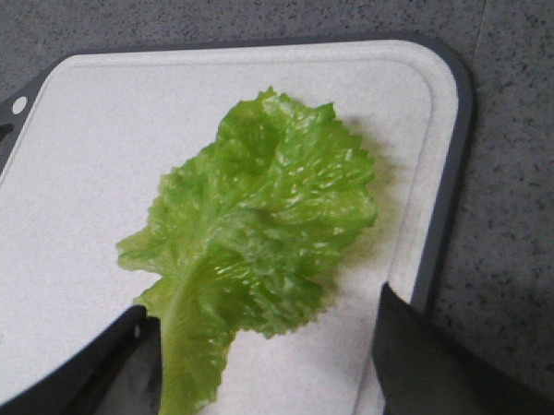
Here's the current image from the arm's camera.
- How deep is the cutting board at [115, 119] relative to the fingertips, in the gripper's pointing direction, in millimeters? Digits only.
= 195
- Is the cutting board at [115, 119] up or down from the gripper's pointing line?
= up
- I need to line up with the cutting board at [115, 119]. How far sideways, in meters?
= 0.094 left
